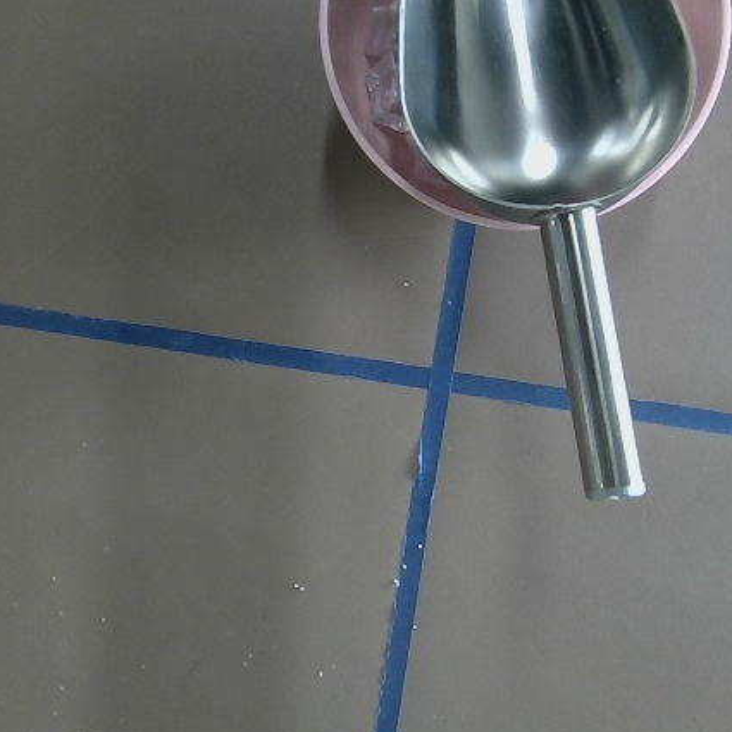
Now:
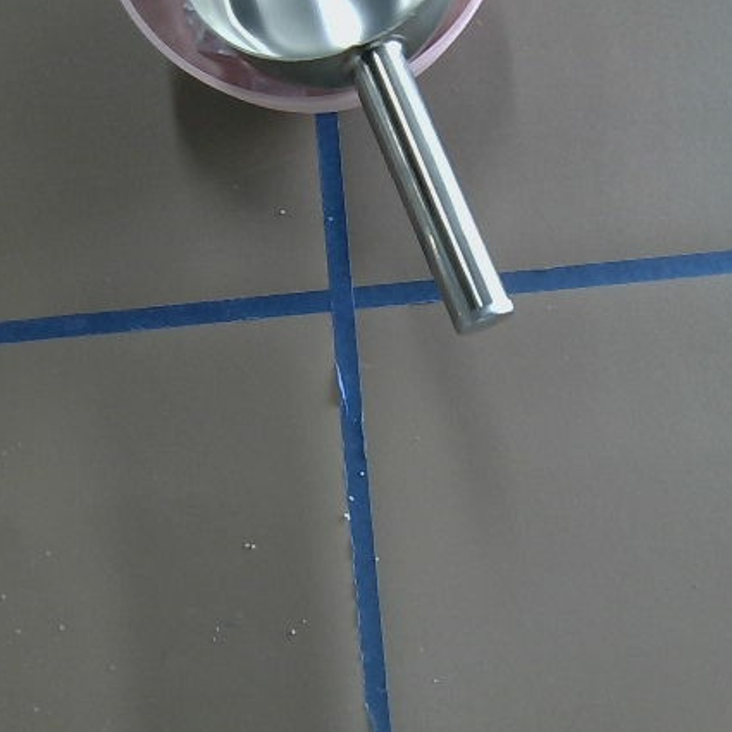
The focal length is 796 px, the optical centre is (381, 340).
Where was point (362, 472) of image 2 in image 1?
[420, 545]
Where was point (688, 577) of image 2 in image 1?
[691, 710]
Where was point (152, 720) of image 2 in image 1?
[169, 723]
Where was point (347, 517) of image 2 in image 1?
[396, 583]
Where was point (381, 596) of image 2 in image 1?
[409, 662]
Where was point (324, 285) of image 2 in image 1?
[427, 362]
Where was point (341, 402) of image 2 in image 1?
[417, 476]
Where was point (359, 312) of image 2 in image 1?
[454, 396]
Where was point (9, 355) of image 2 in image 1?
[110, 354]
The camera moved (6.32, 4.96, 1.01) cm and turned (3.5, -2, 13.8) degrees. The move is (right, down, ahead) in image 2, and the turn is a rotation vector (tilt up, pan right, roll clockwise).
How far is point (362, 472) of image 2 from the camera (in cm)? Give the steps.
In image 1: (420, 545)
Lens distortion: small
Without the rotation = (420, 545) rotated by (-3.5, 2, -13.8) degrees = (503, 579)
Shift in x = 503 - 362 = 141 px
Pixels from centre = 503 - 381 = 122 px
Depth = (focal length * move right - pixels from centre * move ahead) / shift = (796 * 6.32 - 122 * 1.01) / 141 = (5030.72 - 123.22) / 141 = 4907.5 / 141 = 34.8 cm
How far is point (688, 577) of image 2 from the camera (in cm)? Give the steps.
In image 1: (691, 710)
Lens distortion: small
Without the rotation = (691, 710) rotated by (-3.5, 2, -13.8) degrees = (822, 684)
Shift in x = 822 - 688 = 134 px
Pixels from centre = 822 - 381 = 441 px
Depth = (focal length * move right - pixels from centre * move ahead) / shift = (796 * 6.32 - 441 * 1.01) / 134 = (5030.72 - 445.41) / 134 = 4585.31 / 134 = 34.2 cm
